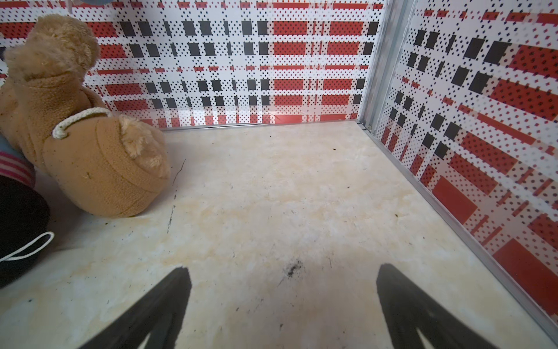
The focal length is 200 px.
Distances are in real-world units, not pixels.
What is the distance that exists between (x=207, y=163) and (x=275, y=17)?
11.78 inches

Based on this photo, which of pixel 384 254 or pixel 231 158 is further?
pixel 231 158

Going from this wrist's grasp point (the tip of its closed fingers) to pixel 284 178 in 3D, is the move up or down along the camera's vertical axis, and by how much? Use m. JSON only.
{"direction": "up", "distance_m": 0.040}

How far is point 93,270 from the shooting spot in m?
0.203

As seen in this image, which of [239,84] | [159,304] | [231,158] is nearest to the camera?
[159,304]

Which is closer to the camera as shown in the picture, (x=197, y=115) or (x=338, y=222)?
(x=338, y=222)

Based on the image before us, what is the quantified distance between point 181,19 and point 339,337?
20.11 inches

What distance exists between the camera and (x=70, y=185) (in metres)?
0.202

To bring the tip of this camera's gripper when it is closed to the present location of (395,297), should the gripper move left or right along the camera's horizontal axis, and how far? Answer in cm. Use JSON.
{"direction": "right", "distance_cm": 4.7}

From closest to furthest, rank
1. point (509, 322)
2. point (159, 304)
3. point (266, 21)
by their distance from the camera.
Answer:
point (159, 304) < point (509, 322) < point (266, 21)

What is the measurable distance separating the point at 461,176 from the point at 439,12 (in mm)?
250

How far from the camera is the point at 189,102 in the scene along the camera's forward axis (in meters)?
0.468

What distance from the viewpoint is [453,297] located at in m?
0.190

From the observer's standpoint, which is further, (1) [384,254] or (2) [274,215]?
(2) [274,215]

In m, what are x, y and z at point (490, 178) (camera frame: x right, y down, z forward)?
(0.280, 0.009, 0.261)

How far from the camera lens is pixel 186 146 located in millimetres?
387

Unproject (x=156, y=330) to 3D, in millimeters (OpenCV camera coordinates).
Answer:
(-51, 61, 80)

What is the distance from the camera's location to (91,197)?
0.674ft

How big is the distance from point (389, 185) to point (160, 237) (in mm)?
331

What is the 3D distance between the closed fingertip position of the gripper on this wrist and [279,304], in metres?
0.110

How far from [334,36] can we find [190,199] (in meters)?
0.412

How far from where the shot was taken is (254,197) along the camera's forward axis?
0.285 metres

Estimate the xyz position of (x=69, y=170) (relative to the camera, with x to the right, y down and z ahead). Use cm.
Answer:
(-21.6, -0.1, 19.8)

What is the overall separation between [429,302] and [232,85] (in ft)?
1.573

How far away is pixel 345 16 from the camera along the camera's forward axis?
39.7cm

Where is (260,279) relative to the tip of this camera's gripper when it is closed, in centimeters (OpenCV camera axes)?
(-2.2, 5.2, 10.5)

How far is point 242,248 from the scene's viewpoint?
8.88 inches
